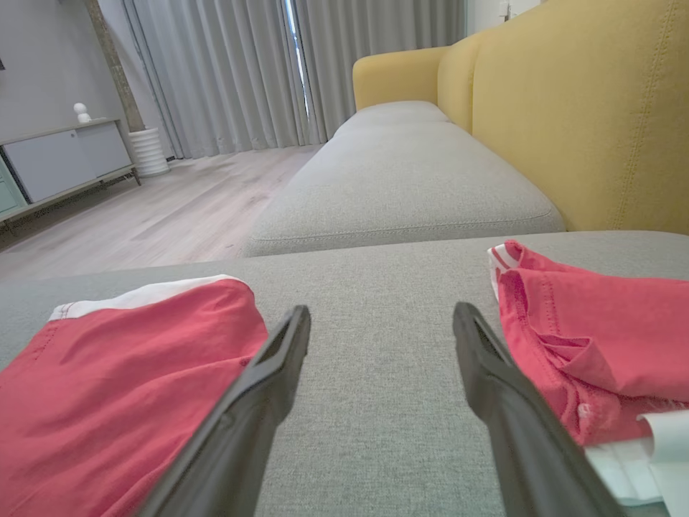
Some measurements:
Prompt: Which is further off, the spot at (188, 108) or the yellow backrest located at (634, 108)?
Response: The spot at (188, 108).

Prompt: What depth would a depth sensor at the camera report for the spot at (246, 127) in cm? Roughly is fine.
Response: 372 centimeters.

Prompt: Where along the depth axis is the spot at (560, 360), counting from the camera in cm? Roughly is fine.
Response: 17 centimeters.

